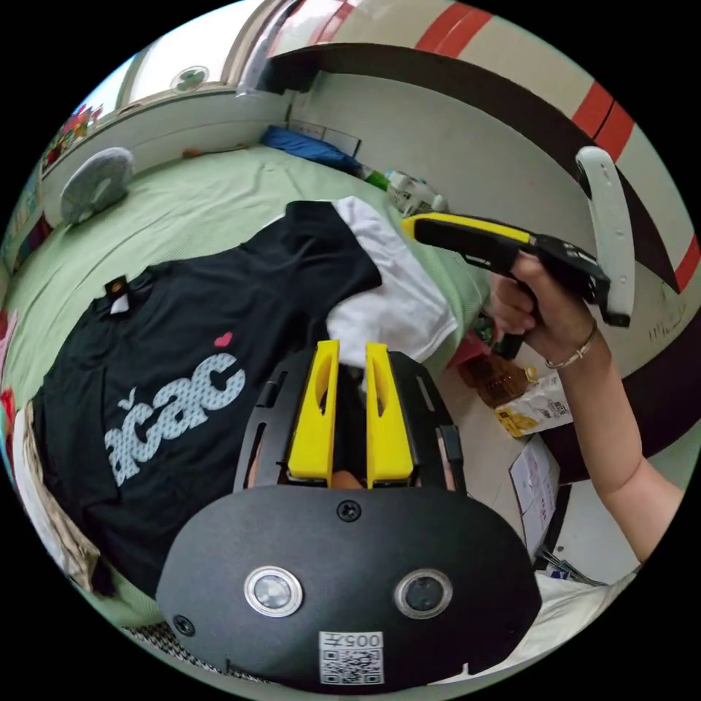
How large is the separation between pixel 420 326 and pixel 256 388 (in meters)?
0.29

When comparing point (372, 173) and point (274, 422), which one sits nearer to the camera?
point (274, 422)

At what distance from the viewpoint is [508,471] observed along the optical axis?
0.98m

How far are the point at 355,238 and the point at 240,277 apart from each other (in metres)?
0.23

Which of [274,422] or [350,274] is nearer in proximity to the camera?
[274,422]

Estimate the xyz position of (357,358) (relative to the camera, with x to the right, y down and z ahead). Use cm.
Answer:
(0.5, 0.3, 28.2)

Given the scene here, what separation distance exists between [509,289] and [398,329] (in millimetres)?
188

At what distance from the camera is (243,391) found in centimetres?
27.5

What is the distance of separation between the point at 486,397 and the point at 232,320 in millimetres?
1378

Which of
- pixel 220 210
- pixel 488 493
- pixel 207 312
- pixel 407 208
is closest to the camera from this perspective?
pixel 207 312

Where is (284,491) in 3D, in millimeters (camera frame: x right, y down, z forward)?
(-20, 40, 50)

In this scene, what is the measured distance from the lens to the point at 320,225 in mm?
332

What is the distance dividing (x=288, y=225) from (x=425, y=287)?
0.30 meters

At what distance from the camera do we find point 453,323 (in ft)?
1.44

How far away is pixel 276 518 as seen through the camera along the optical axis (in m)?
0.04

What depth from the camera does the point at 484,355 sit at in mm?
1023

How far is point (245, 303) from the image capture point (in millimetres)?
321

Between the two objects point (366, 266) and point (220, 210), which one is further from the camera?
point (220, 210)

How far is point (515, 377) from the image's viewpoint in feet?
3.14

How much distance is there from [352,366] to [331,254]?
0.619ft

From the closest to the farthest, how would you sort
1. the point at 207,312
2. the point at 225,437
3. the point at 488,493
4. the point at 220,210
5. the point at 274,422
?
the point at 274,422, the point at 225,437, the point at 207,312, the point at 220,210, the point at 488,493

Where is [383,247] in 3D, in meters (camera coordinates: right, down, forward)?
(0.059, -0.216, 0.374)

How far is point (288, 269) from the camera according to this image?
0.31 meters
